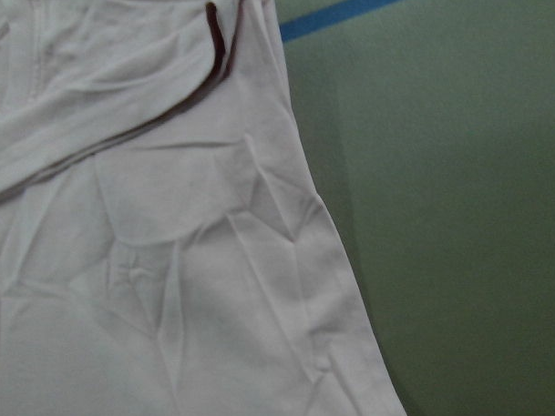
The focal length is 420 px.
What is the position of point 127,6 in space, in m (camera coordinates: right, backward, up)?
(-0.082, -0.230, 0.110)

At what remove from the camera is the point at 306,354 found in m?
0.206

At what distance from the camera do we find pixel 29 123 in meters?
0.239

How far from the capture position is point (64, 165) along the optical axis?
0.766 ft

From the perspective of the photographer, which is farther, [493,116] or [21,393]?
[21,393]

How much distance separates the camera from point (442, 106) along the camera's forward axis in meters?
0.198

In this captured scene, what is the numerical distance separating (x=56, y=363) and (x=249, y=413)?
111 mm

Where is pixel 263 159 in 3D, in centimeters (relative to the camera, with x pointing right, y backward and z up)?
(-0.7, -21.2, 2.4)

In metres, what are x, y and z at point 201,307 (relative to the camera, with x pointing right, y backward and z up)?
(-0.039, -0.217, -0.051)

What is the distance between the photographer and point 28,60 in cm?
24.2

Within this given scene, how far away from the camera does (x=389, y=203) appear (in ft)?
0.658

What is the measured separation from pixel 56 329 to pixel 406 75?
227 millimetres

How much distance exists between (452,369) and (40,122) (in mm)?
251

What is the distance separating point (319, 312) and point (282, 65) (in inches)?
4.88

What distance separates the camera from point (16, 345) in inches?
9.28

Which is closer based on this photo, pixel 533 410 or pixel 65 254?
pixel 533 410

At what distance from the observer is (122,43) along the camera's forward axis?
0.752ft

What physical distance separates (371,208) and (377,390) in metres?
0.086

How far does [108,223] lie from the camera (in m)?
0.227

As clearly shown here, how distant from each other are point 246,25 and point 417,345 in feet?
0.579
